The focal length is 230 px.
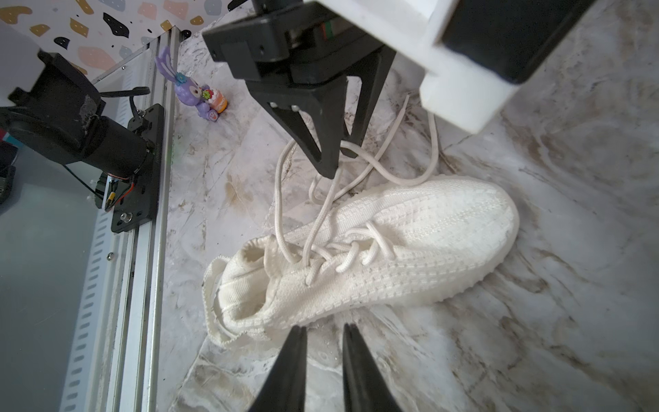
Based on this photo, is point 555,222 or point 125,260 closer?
point 555,222

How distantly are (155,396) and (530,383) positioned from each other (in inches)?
12.34

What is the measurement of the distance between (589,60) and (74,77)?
0.511 meters

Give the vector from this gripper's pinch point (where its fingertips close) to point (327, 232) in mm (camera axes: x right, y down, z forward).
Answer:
(1, -32, 70)

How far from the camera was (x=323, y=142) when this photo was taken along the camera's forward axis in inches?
5.65

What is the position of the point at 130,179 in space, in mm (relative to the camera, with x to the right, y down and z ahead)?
(-277, -33, 330)

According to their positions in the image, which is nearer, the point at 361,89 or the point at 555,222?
the point at 361,89

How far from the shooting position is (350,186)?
23.1 cm

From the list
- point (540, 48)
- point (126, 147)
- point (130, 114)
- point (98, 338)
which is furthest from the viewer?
point (130, 114)

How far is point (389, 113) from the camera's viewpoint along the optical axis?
0.246 meters

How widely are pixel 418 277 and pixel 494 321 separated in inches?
2.61

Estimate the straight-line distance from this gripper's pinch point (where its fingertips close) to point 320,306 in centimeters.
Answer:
6.3

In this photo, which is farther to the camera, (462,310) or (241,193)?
(241,193)

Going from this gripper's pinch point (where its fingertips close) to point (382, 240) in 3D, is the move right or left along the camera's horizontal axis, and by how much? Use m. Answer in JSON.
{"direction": "right", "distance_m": 0.038}

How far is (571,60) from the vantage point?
0.668ft

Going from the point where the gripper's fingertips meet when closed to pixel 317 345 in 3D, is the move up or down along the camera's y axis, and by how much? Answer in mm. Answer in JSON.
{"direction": "down", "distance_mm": 60}

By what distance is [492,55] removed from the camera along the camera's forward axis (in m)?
0.072

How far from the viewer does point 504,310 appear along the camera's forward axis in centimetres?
16.2

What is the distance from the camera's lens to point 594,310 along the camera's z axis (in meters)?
0.148

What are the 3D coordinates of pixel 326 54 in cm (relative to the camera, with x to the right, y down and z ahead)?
(0.1, -6.3, 10.3)

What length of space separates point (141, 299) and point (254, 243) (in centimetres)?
20.9

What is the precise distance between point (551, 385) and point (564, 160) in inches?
5.88

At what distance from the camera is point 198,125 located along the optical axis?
1.132ft

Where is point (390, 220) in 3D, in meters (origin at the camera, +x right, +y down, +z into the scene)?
(0.049, 0.011, 0.169)

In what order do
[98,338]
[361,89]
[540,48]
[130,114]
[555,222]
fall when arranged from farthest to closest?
[130,114]
[98,338]
[555,222]
[361,89]
[540,48]

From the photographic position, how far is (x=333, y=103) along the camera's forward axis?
0.122 meters
